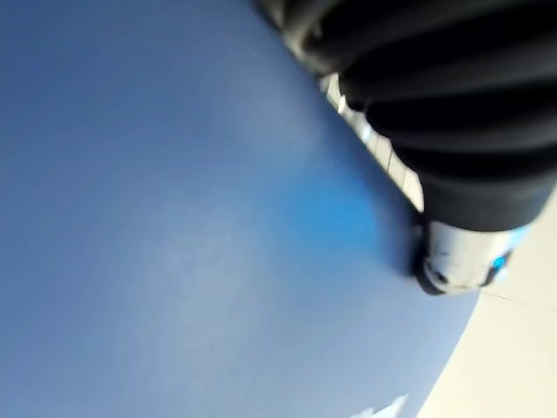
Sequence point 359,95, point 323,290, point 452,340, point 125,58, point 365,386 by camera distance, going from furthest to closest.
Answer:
point 452,340, point 365,386, point 323,290, point 359,95, point 125,58

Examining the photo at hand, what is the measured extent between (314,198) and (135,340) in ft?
0.179

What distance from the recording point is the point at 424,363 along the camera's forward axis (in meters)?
0.177

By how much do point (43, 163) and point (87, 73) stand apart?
16mm

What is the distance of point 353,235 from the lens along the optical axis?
8.9 cm

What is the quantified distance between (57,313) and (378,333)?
0.412 feet

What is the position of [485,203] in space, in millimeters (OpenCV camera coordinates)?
(53, -3, 70)

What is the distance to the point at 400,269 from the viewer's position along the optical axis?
0.114 metres

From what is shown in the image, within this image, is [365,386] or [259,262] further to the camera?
[365,386]

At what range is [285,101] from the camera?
6.4 cm

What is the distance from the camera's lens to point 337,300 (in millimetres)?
94

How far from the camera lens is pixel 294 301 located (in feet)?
0.264

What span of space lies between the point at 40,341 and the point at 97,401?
0.019 metres

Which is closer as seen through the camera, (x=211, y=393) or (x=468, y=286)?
(x=211, y=393)

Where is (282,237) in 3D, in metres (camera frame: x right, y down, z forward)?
(-0.001, 0.006, 0.072)

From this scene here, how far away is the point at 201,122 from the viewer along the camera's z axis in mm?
54

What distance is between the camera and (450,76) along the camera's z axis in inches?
1.88

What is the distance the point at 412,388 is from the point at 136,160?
0.719ft

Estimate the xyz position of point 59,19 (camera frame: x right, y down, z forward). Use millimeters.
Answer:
(-33, -29, 38)

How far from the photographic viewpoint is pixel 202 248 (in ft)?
0.200

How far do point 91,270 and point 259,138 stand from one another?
0.044 meters

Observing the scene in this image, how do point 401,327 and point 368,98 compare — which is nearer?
point 368,98

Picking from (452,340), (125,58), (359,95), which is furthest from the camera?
(452,340)
